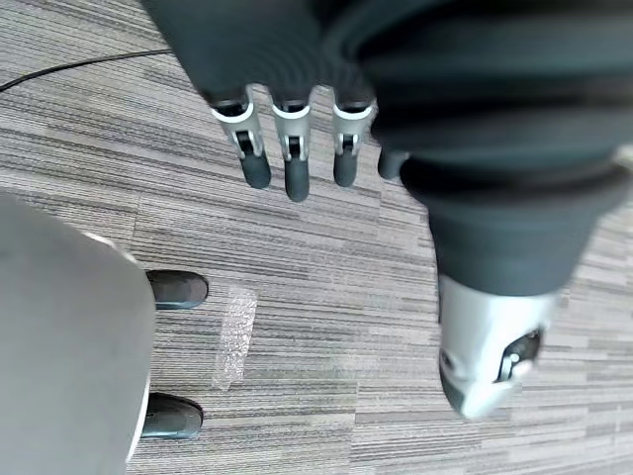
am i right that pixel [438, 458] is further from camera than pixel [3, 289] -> yep
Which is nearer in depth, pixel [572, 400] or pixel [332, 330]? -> pixel [332, 330]
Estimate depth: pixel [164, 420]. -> 518 mm
